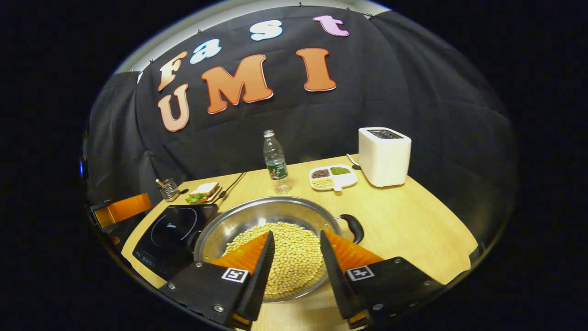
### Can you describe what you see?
My gripper is over a metal pan of yellowish beans on a light wooden table, with a bottle, a divided dish and a white appliance behind it, and colorful letters on a black curtain.

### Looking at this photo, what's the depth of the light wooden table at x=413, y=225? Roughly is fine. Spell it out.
Twenty-two centimetres.

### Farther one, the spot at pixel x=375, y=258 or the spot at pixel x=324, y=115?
The spot at pixel x=324, y=115.

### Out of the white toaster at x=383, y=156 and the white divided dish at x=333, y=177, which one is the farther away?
The white divided dish.

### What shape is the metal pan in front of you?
Round

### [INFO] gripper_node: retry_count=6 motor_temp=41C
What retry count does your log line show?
6

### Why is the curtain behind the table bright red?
It isn't red; it's black.

